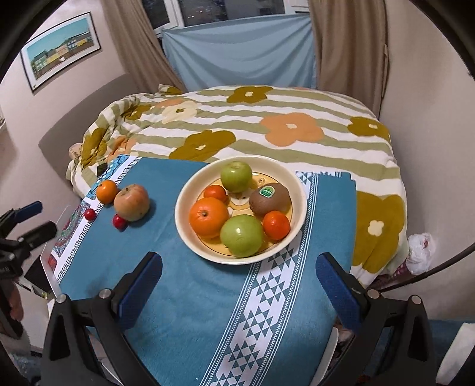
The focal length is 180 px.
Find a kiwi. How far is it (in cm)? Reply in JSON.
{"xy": [269, 199], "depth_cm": 25.0}
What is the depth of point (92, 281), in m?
0.253
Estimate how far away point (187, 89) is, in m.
1.501
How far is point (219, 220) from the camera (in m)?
0.243
